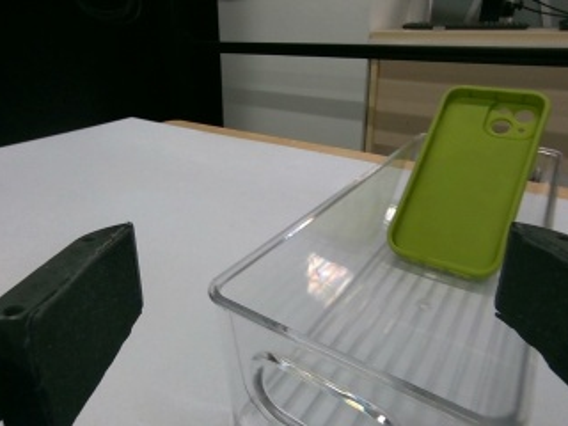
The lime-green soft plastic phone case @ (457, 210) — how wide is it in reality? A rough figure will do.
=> around 7 centimeters
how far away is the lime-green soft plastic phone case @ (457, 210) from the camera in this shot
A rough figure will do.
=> around 27 centimeters
